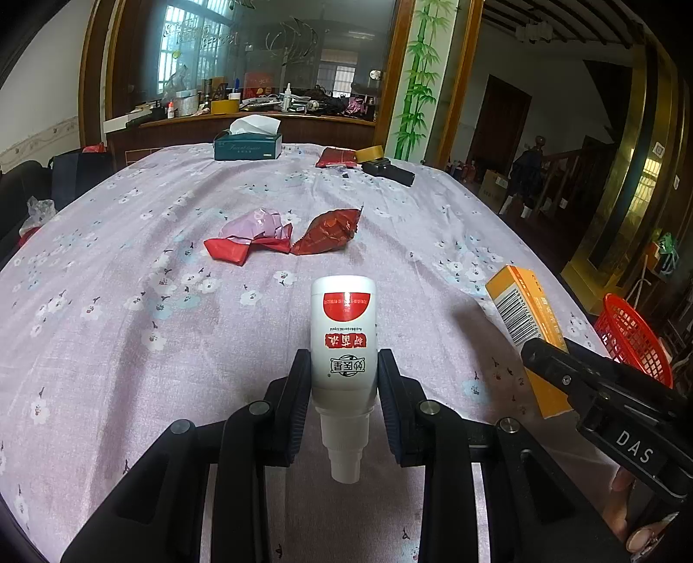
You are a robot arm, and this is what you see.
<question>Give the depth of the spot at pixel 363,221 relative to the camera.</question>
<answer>342 mm</answer>
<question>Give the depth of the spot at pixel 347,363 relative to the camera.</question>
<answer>105 mm</answer>
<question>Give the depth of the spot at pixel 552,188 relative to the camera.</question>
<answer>2315 mm</answer>
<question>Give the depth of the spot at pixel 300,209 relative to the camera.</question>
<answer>344 mm</answer>
